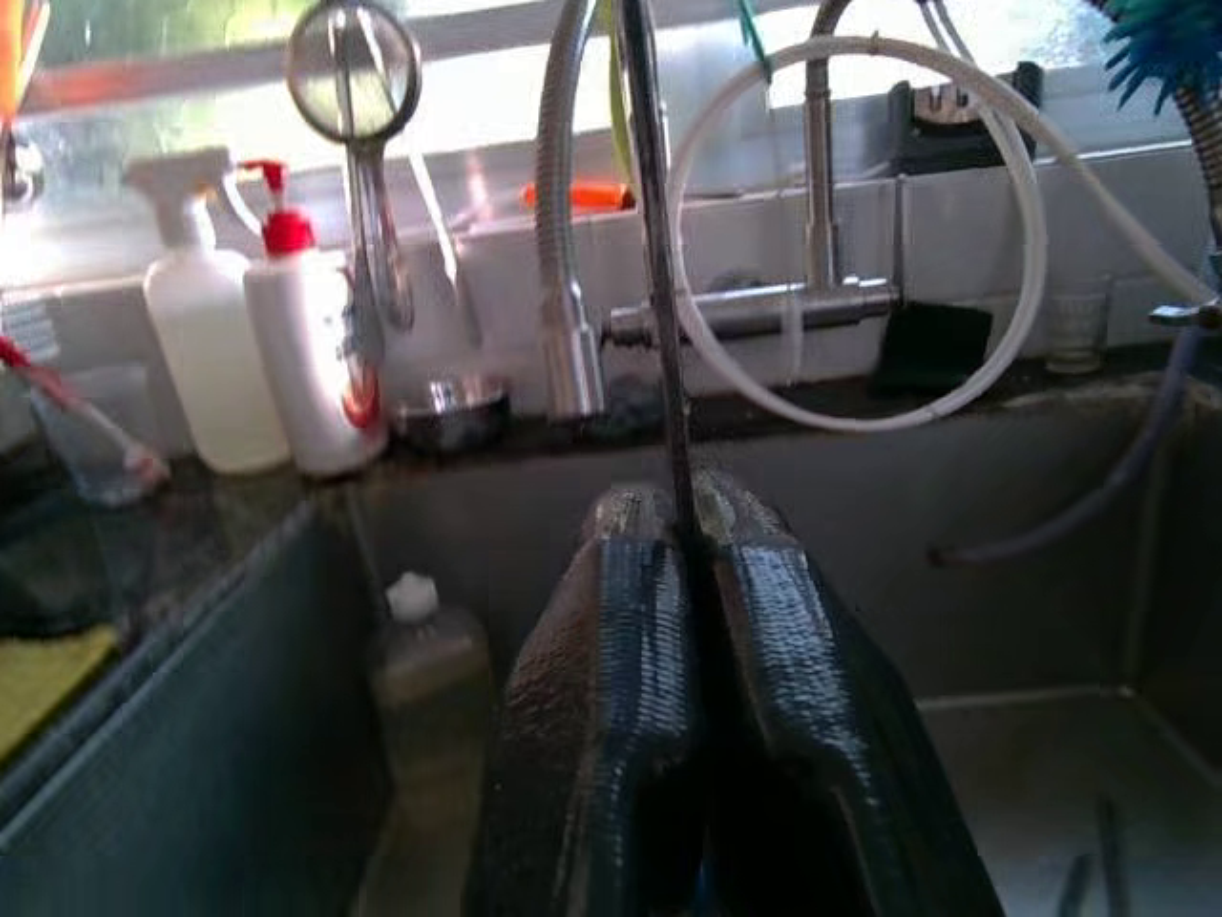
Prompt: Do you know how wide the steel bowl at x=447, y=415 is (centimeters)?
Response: about 7.7 cm

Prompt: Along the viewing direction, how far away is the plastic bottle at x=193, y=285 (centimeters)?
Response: about 46.4 cm

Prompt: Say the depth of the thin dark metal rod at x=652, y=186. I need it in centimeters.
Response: about 8.6 cm

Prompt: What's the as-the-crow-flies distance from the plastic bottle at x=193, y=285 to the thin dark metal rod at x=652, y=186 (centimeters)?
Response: about 46.7 cm

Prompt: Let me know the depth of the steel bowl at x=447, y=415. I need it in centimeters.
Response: about 48.9 cm

